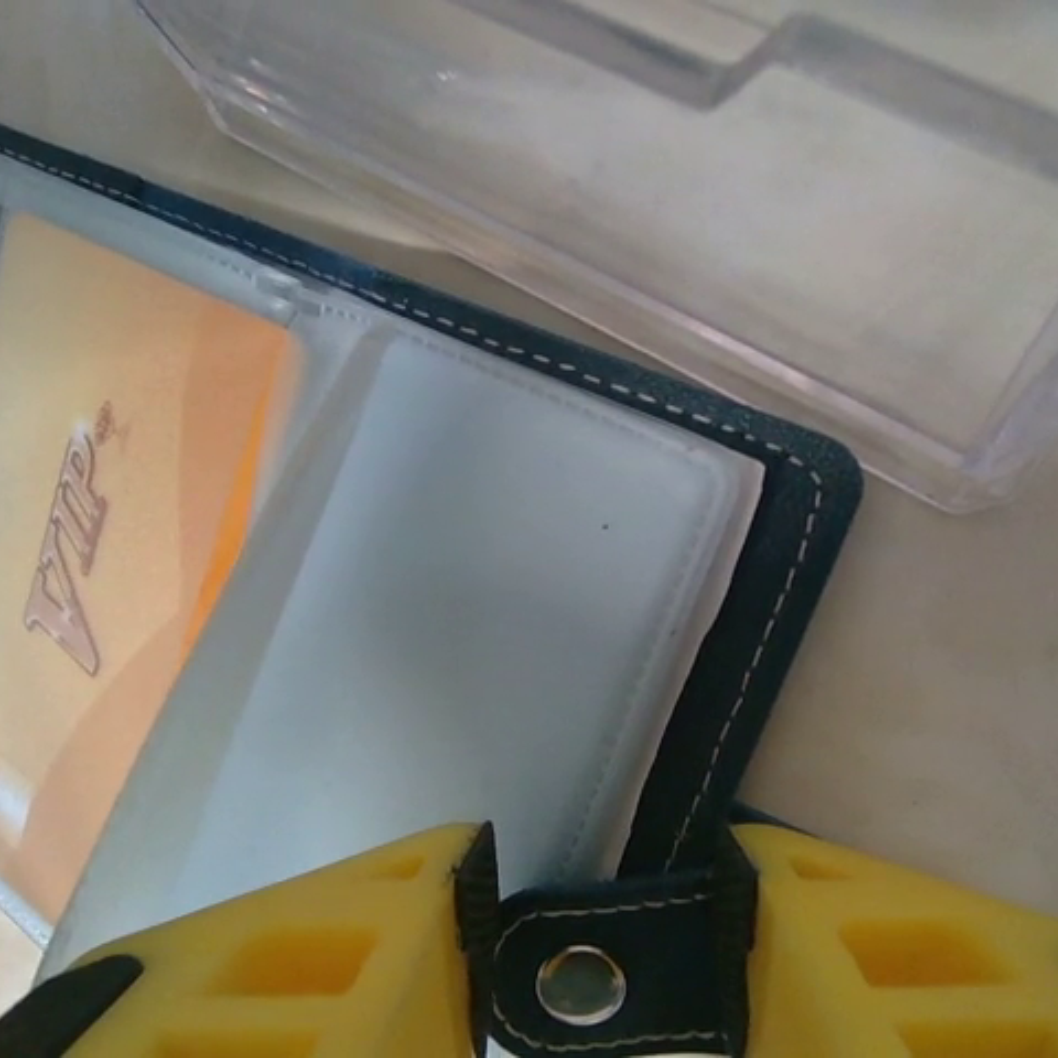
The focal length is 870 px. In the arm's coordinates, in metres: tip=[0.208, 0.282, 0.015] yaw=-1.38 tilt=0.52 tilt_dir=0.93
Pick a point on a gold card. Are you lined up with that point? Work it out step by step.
Gold card: at (126, 386)
Where the gripper would land: (610, 866)
Error right in the picture ~ -0.064 m
Error up in the picture ~ 0.053 m
Picture right, in the arm's axes = (cos(yaw), sin(yaw)) = (cos(-1.38), sin(-1.38)) = (0.190, -0.982)
Picture up, in the arm's axes = (-sin(yaw), cos(yaw)) = (0.982, 0.190)
Move = error right * picture right + error up * picture up = -0.064 * (0.190, -0.982) + 0.053 * (0.982, 0.190) = (0.040, 0.073) m
New position = tip + move = (0.208, 0.282) + (0.040, 0.073) = (0.248, 0.355) m
Length of the move = sqrt(0.040**2 + 0.073**2) = 0.083 m
Lined up (within 0.02 m)? 0.083 >= 0.02, so no
